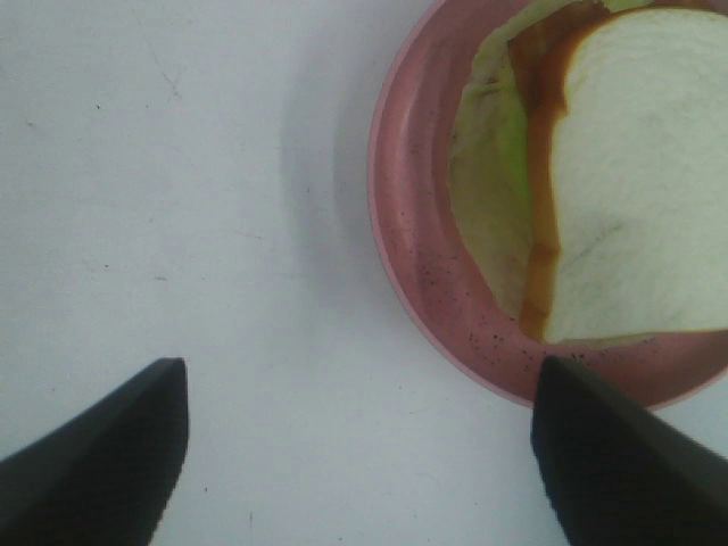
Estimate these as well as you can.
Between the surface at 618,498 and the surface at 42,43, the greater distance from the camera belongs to the surface at 42,43.
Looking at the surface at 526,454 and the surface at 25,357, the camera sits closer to the surface at 25,357.
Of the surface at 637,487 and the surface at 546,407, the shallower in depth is the surface at 637,487.
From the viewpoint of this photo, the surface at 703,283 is 9 inches away.
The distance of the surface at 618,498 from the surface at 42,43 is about 10 inches.
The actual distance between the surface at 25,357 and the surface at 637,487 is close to 10 inches.
